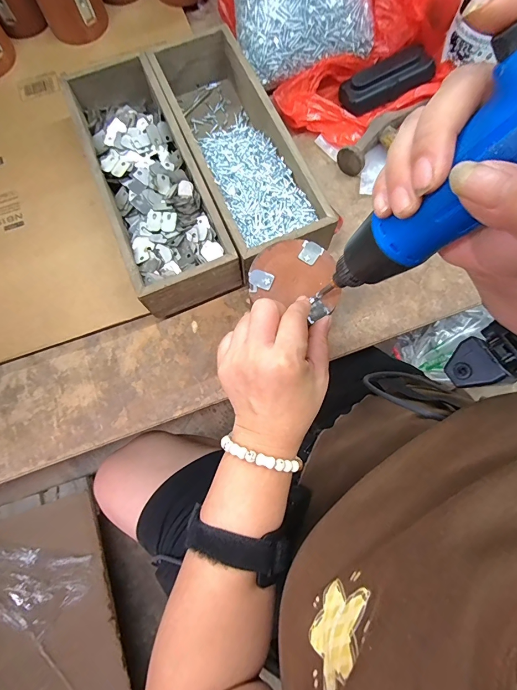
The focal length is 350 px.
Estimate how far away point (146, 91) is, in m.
0.351
